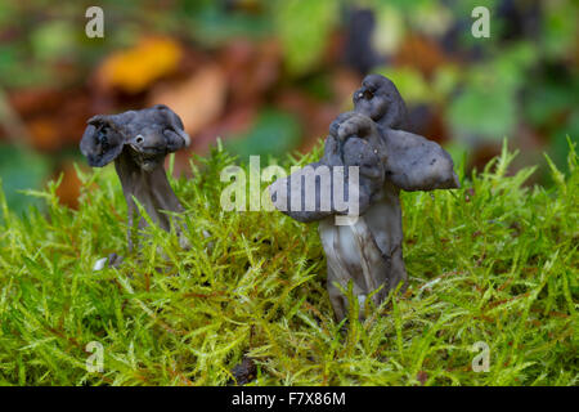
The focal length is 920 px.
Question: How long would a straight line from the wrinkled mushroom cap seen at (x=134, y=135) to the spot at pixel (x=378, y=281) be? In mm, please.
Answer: 67

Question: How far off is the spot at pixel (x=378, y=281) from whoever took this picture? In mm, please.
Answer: 213

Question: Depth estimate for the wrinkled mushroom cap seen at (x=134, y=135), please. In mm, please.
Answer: 219

